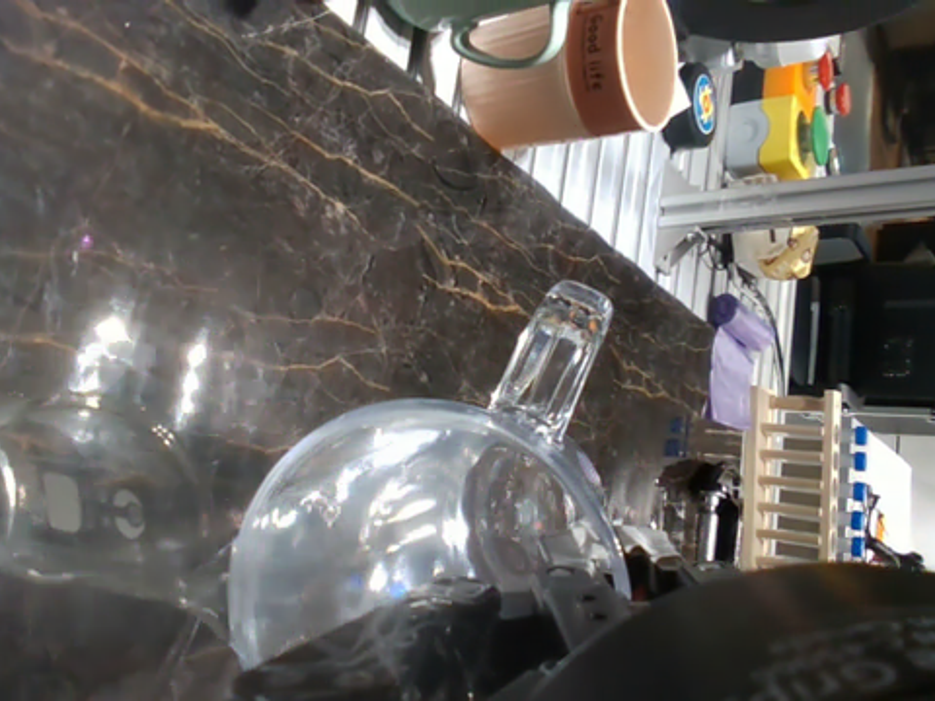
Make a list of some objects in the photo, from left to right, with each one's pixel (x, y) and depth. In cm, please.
peach ceramic mug: [616, 69], 47.2 cm
purple cloth: [733, 365], 93.2 cm

